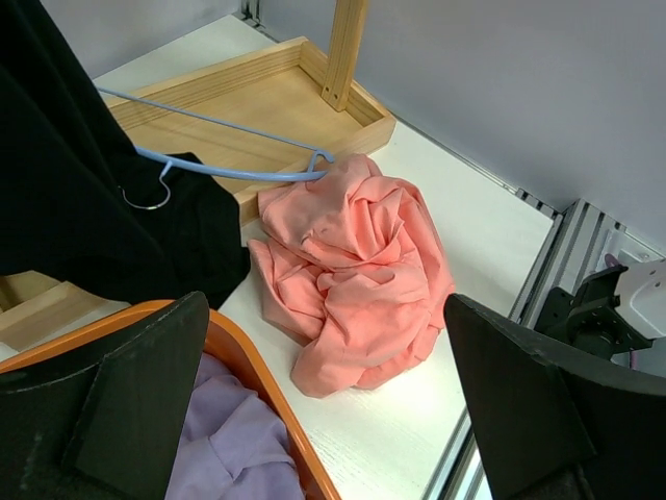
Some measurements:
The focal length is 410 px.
* **point <278, 314> camera range:** 452 mm.
* **depth reading for point <364, 252>:** 436 mm.
* **nearest pick (point <351, 221>, point <570, 118>):** Point <351, 221>.
